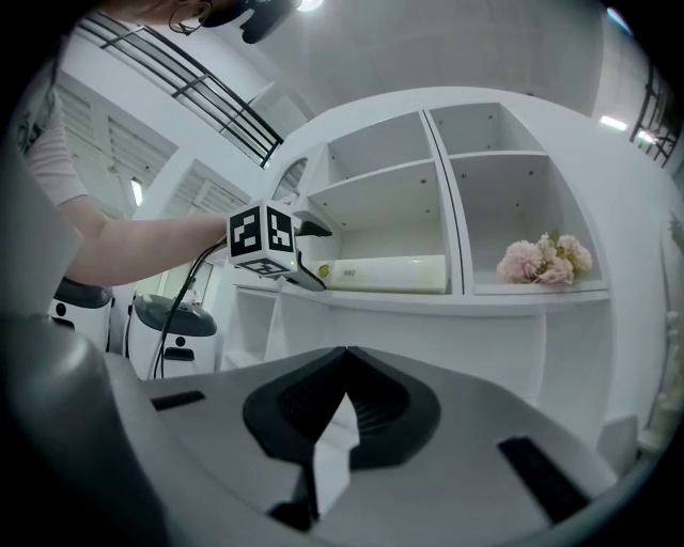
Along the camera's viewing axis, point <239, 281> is 53.3 centimeters out.
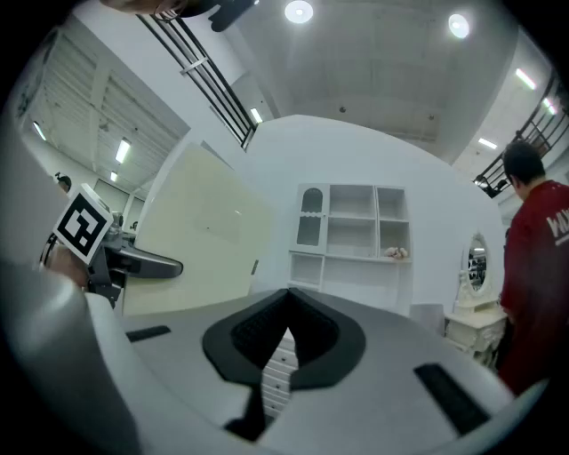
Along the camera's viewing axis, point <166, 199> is 15.6 centimeters out.
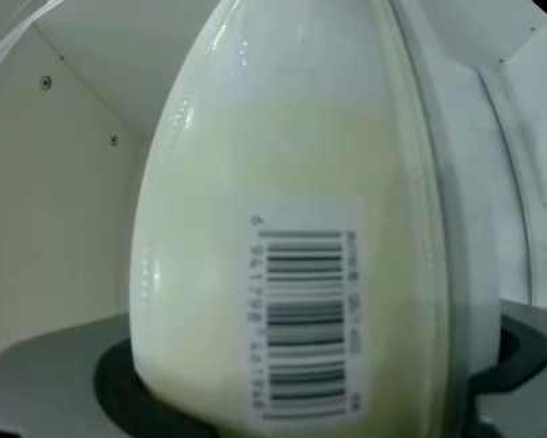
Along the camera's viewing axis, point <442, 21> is 21.9 centimeters out.
